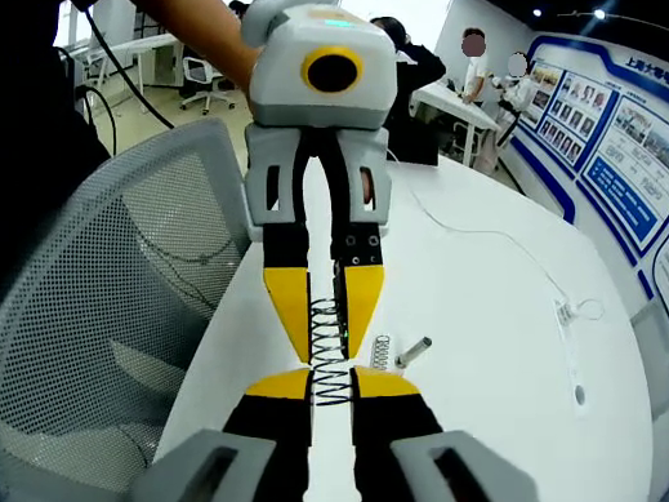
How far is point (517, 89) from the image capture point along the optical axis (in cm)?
170.3

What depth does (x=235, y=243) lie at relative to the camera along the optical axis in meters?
0.356

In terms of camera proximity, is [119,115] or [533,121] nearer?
[119,115]

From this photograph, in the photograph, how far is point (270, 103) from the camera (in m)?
0.120

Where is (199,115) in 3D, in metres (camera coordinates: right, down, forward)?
(-1.354, -1.339, 2.226)

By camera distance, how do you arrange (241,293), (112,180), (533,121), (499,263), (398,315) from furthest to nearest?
(533,121) → (499,263) → (398,315) → (241,293) → (112,180)

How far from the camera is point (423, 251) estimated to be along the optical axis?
423mm

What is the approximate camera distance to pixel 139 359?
0.211 m

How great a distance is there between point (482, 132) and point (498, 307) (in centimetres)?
233.3

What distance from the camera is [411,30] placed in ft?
10.027

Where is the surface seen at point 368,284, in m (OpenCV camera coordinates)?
(0.017, 0.017, 0.136)

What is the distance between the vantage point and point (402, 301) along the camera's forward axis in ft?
1.130

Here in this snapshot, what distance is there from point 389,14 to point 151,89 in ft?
12.098

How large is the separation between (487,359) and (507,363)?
1.61 inches

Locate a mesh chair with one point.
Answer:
(111,294)

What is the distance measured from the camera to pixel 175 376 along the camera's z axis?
10.06 inches

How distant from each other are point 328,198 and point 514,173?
3.838 metres

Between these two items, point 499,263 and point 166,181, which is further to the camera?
point 499,263
